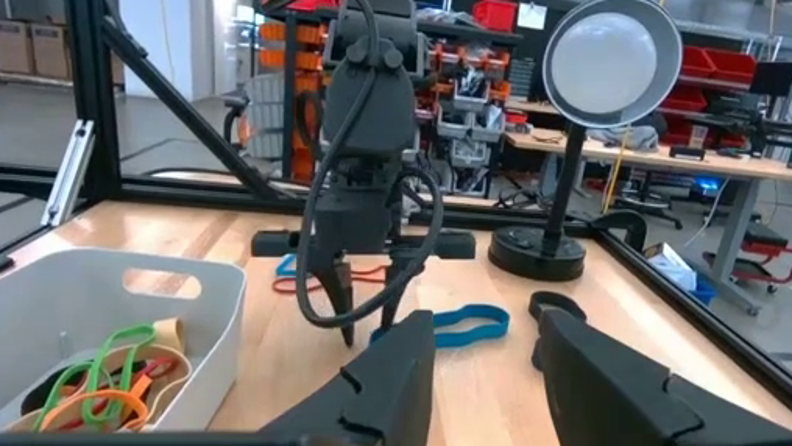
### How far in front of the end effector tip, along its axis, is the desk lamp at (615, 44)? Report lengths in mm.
401 mm in the pointing direction.

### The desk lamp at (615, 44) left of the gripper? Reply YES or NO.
NO

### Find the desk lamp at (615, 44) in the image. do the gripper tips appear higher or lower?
In the image, the gripper tips appear lower than the desk lamp at (615, 44).

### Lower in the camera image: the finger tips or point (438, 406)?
In the camera image, point (438, 406) appears lower than the finger tips.

